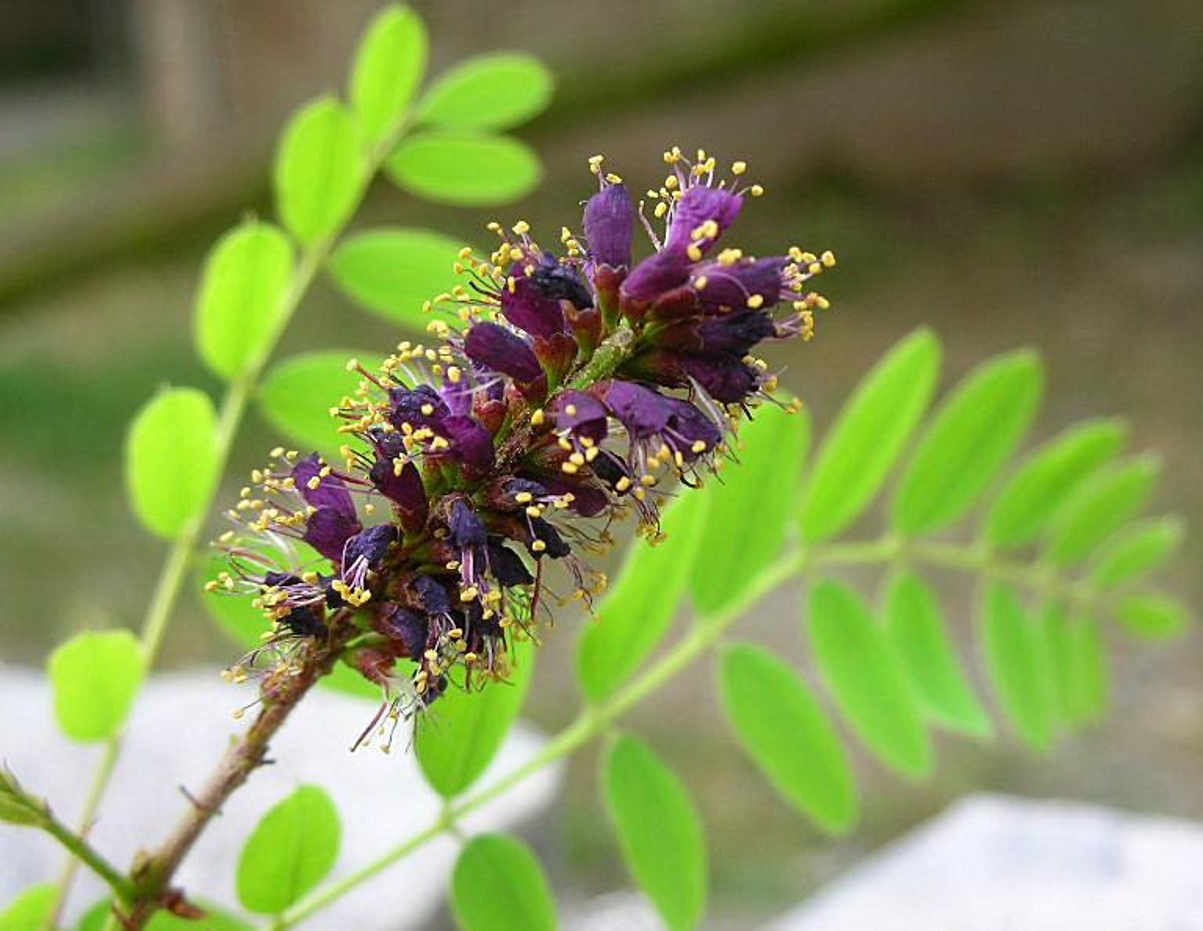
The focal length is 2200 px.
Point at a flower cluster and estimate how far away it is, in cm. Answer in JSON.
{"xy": [519, 436], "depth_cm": 16.1}
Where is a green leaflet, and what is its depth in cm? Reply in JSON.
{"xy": [749, 508], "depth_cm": 23.9}
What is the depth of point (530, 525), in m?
0.16
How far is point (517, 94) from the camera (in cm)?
27.5
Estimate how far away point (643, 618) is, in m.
0.23
